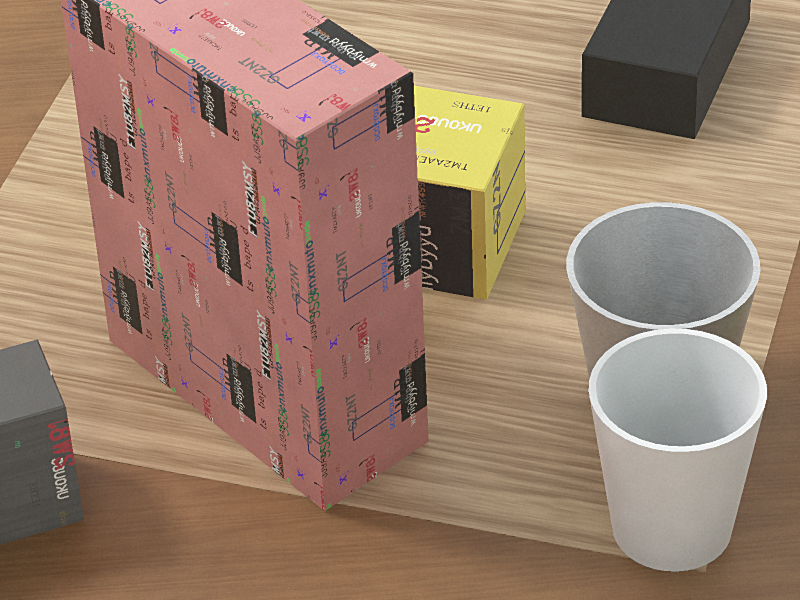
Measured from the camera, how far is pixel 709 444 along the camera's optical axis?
114.5 cm

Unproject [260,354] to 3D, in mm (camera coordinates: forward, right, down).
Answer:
(1213, -60, 23)

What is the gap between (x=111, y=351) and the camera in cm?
132.3

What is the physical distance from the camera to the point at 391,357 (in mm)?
1217

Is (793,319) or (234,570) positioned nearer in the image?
(234,570)

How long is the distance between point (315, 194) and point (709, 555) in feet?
0.78

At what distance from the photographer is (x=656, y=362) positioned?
120.3 cm

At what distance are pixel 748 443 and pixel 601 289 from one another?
0.14 meters

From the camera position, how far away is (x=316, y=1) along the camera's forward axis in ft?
5.00

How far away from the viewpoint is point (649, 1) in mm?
1444

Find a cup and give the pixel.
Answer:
(675,407)

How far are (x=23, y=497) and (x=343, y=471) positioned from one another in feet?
0.46

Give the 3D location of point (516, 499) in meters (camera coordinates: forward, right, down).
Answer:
(1.242, 0.051, 0.088)

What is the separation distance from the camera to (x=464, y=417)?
1281mm

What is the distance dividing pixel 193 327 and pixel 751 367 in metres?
0.25

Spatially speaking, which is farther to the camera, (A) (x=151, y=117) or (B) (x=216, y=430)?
(B) (x=216, y=430)

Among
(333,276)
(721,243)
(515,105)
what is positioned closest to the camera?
(333,276)

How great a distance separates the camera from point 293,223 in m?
1.13
